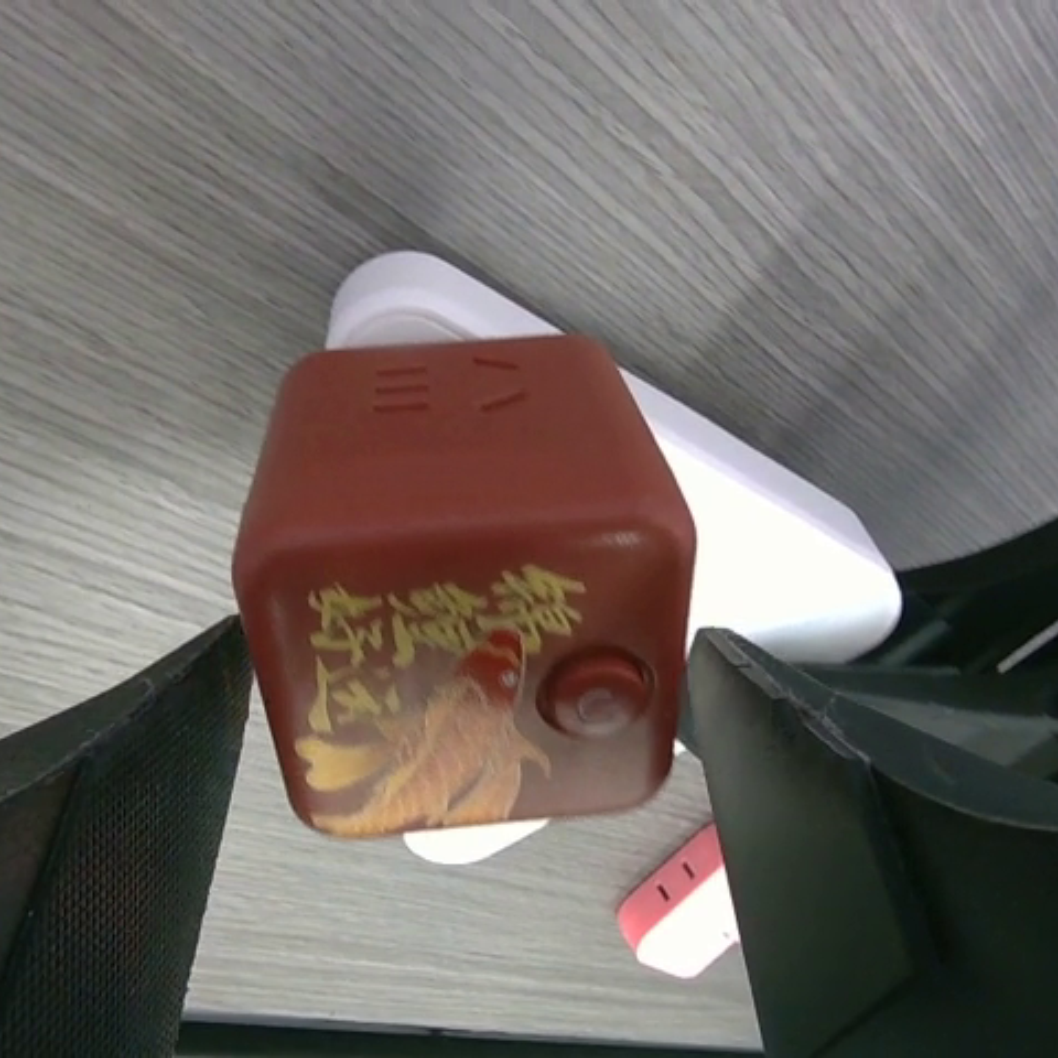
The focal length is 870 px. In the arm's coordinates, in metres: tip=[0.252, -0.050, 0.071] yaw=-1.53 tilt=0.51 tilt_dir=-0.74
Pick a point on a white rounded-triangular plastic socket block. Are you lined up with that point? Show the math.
White rounded-triangular plastic socket block: pixel (792, 574)
Where the gripper would land: (478, 639)
Error right in the picture ≈ 0.076 m
Error up in the picture ≈ -0.010 m (measured in the arm's xy plane; from this camera angle, the point appears above the landing spot)
Picture right, in the arm's axes = (cos(yaw), sin(yaw)) = (cos(-1.53), sin(-1.53)) = (0.041, -0.999)
Picture up, in the arm's axes = (-sin(yaw), cos(yaw)) = (0.999, 0.041)
Move = error right × picture right + error up × picture up = 0.076 × (0.041, -0.999) + (-0.010) × (0.999, 0.041) = (-0.007, -0.076) m
Target = tip + move = (0.252, -0.050) + (-0.007, -0.076) = (0.245, -0.126) m
Length of the move = √((-0.007)² + (-0.076)²) = 0.076 m
Lined up (within 0.02 m)? 0.076 ≥ 0.02, so no
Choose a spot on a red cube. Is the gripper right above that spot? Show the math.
Red cube: pixel (468, 541)
Where the gripper would land: (478, 639)
Error right in the picture ≈ -0.013 m
Error up in the picture ≈ 0.037 m
Picture right, in the arm's axes = (cos(yaw), sin(yaw)) = (cos(-1.53), sin(-1.53)) = (0.041, -0.999)
Picture up, in the arm's axes = (-sin(yaw), cos(yaw)) = (0.999, 0.041)
Move = error right × picture right + error up × picture up = -0.013 × (0.041, -0.999) + 0.037 × (0.999, 0.041) = (0.036, 0.015) m
Target = tip + move = (0.252, -0.050) + (0.036, 0.015) = (0.288, -0.035) m
Length of the move = √(0.036² + 0.015²) = 0.039 m
Lined up (within 0.02 m)? 0.039 ≥ 0.02, so no
